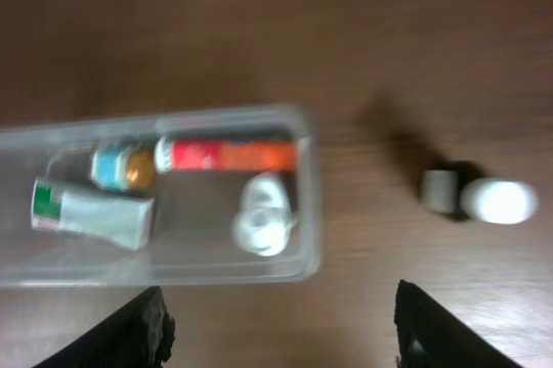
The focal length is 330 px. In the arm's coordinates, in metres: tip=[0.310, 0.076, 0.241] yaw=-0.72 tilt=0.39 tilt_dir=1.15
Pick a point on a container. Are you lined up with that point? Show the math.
Container: pixel (5, 255)
Going straight down, the gripper lands at: (297, 202)
Offset right in the picture ≈ -0.348 m
Offset up in the picture ≈ -0.072 m
Picture right, in the arm's axes = (cos(yaw), sin(yaw)) = (cos(-0.72), sin(-0.72)) = (0.752, -0.659)
Picture up, in the arm's axes = (-sin(yaw), cos(yaw)) = (0.659, 0.752)
Move = offset right × picture right + offset up × picture up = -0.348 × (0.752, -0.659) + (-0.072) × (0.659, 0.752) = (-0.309, 0.175) m
New position = tip + move = (0.310, 0.076) + (-0.309, 0.175) = (0.001, 0.251) m
Length of the move = √((-0.309)² + 0.175²) = 0.355 m
Lined up (within 0.02 m)? 0.355 ≥ 0.02, so no
